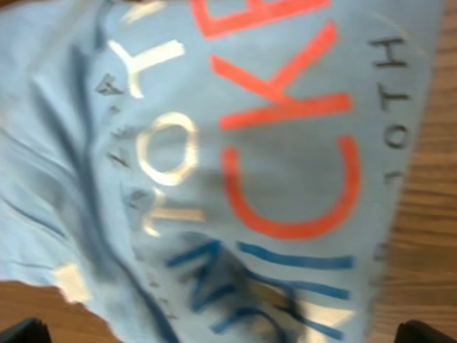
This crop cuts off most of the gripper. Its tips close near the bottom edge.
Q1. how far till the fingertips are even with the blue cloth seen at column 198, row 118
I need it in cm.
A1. 11.2 cm

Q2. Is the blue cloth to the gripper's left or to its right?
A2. left

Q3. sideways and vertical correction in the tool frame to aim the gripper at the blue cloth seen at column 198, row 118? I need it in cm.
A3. 1.1 cm left and 3.0 cm up

